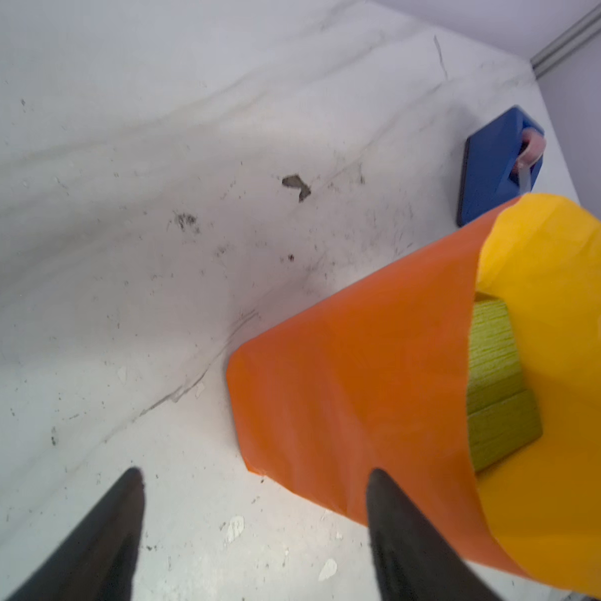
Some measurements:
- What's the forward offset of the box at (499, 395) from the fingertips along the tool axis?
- Approx. 84 millimeters
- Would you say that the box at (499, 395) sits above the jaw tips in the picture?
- Yes
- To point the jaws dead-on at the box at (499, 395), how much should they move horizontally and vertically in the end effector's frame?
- 137 millimeters right / 44 millimeters down
